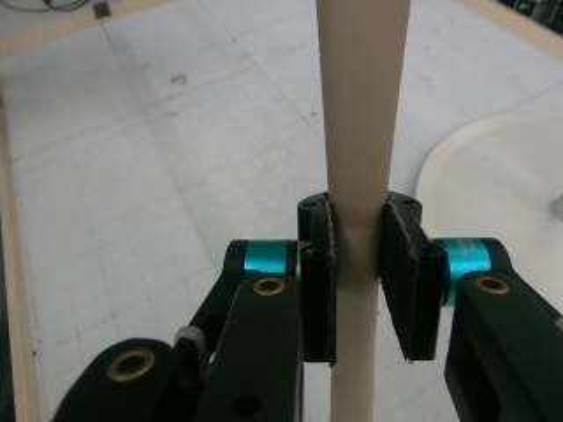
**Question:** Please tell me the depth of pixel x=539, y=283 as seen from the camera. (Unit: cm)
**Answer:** Measured from the camera, pixel x=539, y=283 is 21.9 centimeters away.

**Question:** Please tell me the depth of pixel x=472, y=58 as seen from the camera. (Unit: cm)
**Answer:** Measured from the camera, pixel x=472, y=58 is 37.4 centimeters away.

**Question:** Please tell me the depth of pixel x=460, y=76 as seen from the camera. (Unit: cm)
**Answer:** Measured from the camera, pixel x=460, y=76 is 36.0 centimeters away.

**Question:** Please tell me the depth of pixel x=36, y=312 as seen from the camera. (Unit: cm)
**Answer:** Measured from the camera, pixel x=36, y=312 is 27.2 centimeters away.

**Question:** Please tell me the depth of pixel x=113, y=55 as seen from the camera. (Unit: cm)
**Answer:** Measured from the camera, pixel x=113, y=55 is 45.7 centimeters away.

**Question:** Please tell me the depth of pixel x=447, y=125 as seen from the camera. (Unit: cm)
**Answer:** Measured from the camera, pixel x=447, y=125 is 32.3 centimeters away.

